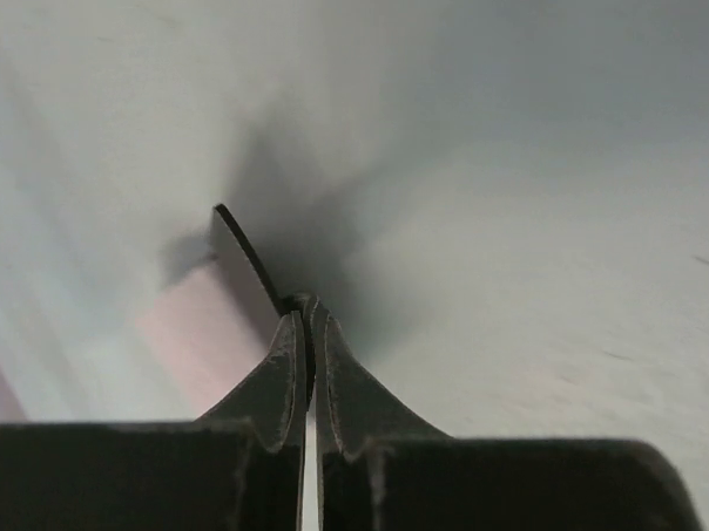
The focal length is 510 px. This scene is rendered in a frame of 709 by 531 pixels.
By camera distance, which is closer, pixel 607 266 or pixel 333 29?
pixel 607 266

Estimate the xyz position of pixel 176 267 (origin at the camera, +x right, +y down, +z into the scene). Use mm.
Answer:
(-104, 1, 287)

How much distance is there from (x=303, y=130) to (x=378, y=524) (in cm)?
18.1

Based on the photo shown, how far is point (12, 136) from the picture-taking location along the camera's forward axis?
347 mm

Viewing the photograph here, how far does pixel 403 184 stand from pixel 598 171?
0.204 ft

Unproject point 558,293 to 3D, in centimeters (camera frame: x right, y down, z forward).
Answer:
(6.4, 0.9, 16.5)

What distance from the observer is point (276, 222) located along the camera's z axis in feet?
0.738

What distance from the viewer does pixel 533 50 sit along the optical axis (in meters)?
0.142

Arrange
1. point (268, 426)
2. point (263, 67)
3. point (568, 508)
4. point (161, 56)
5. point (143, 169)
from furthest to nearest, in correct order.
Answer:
point (143, 169), point (161, 56), point (263, 67), point (268, 426), point (568, 508)

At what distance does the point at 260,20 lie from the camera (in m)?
0.189

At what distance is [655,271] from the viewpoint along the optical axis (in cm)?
14.7

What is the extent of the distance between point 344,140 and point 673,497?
16.9 cm

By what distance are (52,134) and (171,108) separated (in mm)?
132

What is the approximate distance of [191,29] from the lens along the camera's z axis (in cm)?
21.0

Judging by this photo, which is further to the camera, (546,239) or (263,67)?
(263,67)

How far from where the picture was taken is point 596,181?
0.146 m

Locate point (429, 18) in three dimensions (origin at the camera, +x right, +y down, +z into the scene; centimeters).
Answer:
(2.2, -7.5, 15.5)

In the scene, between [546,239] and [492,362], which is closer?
[546,239]

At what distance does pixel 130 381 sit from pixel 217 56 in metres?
0.281

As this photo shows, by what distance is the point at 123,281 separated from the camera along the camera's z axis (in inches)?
13.03

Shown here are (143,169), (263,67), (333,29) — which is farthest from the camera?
(143,169)

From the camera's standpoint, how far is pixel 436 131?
6.58 inches

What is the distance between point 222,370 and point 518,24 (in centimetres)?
19.4
